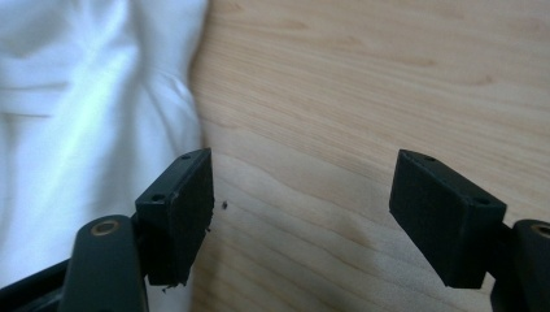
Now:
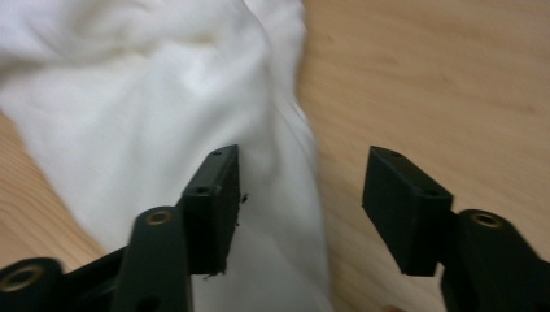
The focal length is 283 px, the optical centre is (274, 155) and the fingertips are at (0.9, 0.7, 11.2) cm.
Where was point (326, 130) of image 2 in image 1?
[227, 100]
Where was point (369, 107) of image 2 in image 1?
[274, 72]
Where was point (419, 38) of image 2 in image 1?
[329, 1]
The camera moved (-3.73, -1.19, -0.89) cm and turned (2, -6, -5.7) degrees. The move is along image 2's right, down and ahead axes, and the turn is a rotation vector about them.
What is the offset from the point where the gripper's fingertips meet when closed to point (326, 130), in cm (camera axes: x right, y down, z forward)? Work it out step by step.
In image 1: (227, 100)
Lens distortion: small
With the camera's turn undone = (227, 100) rotated by (-2, 6, 5.7) degrees = (262, 108)
Disparity in x = 262 - 326 = -64 px
Pixels from centre = 262 - 274 = -12 px
Depth = (focal length × move right - pixels from centre × move ahead) / disparity = (283 × (-3.73) - (-12) × (-0.89)) / (-64) = (-1055.59 - 10.68) / (-64) = -1066.27 / (-64) = 16.7 cm
Right of the camera = (x - centre x) × depth / focal length = (326 - 274) × 16.7 / 283 = 3.1 cm
Down from the camera = (y - centre y) × depth / focal length = (130 - 155) × 16.7 / 283 = -1.5 cm
From the fingertips = (right, down, depth) - fingertips = (3.1, -1.5, 16.7) - (0.9, 0.7, 11.2) = (2.2, -2.2, 5.5) cm
Between the fingers? no
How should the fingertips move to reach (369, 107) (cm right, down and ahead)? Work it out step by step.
In image 1: (274, 72)
Lens distortion: small
With the camera's turn undone = (274, 72) rotated by (-2, 6, 5.7) degrees = (311, 84)
Disparity in x = 311 - 369 = -58 px
Pixels from centre = 311 - 274 = 37 px
Depth = (focal length × move right - pixels from centre × move ahead) / disparity = (283 × (-3.73) - 37 × (-0.89)) / (-58) = (-1055.59 - (-32.93)) / (-58) = -1022.66 / (-58) = 17.6 cm
Right of the camera = (x - centre x) × depth / focal length = (369 - 274) × 17.6 / 283 = 5.9 cm
Down from the camera = (y - centre y) × depth / focal length = (107 - 155) × 17.6 / 283 = -3.0 cm
From the fingertips = (right, down, depth) - fingertips = (5.9, -3.0, 17.6) - (0.9, 0.7, 11.2) = (5.0, -3.7, 6.4) cm
Between the fingers? no
